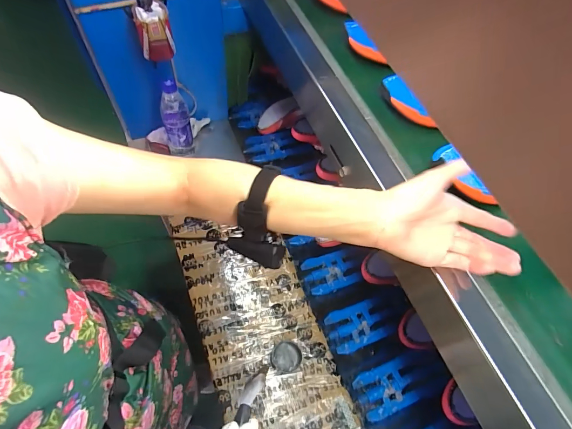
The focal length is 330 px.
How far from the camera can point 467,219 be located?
0.360 meters

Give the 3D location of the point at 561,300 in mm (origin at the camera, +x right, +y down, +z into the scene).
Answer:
(311, 99, 376)

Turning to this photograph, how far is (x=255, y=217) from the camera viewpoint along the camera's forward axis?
0.370 metres

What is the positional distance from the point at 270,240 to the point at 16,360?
253 mm

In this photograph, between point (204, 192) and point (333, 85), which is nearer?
point (204, 192)

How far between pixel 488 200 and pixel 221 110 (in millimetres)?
792

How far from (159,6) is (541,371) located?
0.813 meters

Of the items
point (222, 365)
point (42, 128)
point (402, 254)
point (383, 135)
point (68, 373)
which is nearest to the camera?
point (68, 373)

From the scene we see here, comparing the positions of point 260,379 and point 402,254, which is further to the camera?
point 260,379

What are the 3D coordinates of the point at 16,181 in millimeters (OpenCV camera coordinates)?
(-188, -22, 226)

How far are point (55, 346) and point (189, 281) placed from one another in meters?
0.493

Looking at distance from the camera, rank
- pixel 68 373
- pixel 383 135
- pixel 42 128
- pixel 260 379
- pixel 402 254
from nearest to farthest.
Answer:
pixel 68 373, pixel 42 128, pixel 402 254, pixel 260 379, pixel 383 135

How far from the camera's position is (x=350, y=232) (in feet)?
1.105

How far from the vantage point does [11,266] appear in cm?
21.6

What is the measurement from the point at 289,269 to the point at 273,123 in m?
0.460

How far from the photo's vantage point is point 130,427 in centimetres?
36.3

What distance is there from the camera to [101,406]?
0.936 ft

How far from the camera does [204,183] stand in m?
0.366

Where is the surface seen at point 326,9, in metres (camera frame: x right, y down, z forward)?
(0.071, -0.359, 0.611)

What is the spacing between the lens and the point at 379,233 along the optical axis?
0.324 meters

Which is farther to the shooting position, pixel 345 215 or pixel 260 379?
pixel 260 379

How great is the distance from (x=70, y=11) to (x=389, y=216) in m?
0.712

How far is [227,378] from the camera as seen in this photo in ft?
2.033
